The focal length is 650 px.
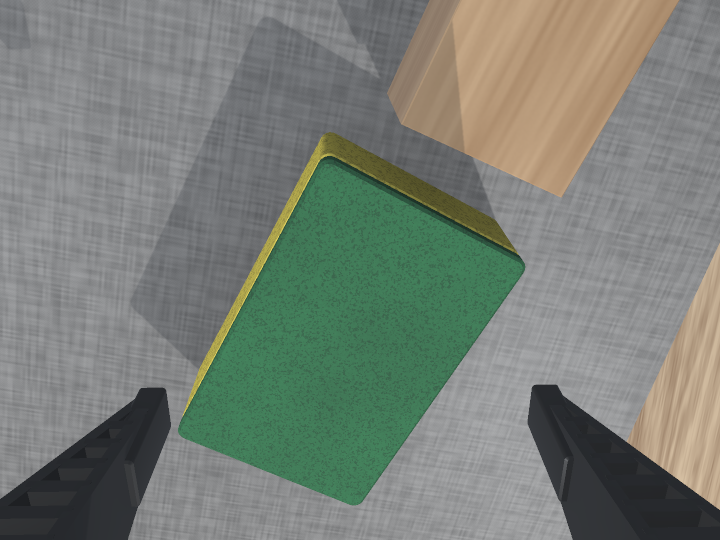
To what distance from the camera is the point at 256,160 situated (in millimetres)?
223

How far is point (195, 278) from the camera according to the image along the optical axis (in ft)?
0.786

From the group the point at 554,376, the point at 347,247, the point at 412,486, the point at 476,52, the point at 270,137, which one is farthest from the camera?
the point at 412,486

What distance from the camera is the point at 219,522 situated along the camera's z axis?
0.942ft

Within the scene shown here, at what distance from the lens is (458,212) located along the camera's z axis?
210 millimetres

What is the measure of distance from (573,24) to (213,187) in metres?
0.127

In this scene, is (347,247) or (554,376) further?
(554,376)

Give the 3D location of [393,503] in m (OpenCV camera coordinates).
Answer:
(0.015, 0.102, 0.286)

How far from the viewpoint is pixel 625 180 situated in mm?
230

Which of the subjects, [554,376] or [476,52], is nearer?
[476,52]

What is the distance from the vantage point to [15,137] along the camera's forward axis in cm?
21.7

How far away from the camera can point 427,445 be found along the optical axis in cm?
27.4

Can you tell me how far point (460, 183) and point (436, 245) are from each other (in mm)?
43

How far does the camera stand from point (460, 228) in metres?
0.193

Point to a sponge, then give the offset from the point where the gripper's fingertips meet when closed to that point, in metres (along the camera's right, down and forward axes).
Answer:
(348,323), offset (-0.001, -0.016, 0.047)

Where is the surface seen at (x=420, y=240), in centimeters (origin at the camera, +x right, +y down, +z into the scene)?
(1.8, -0.9, 19.4)

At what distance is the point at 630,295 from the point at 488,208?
67mm

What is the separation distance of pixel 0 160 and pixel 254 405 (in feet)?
0.391
